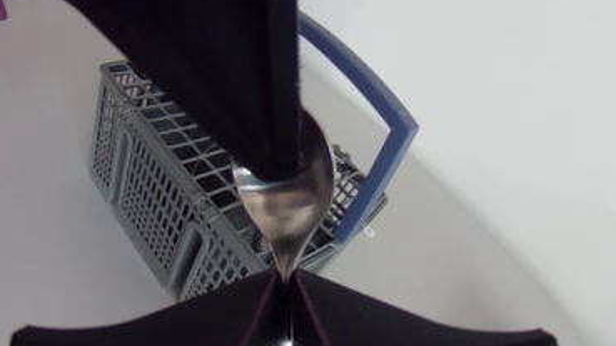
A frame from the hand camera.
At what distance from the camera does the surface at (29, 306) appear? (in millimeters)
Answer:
Maybe 211 millimeters.
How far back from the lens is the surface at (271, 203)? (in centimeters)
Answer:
It's about 10.2 centimeters away.
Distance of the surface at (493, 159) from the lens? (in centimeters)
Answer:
61.9 centimeters or so.
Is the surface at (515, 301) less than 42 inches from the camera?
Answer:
Yes
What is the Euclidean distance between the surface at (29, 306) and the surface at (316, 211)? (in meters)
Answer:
The distance is about 0.248 meters.
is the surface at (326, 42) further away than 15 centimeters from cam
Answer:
Yes
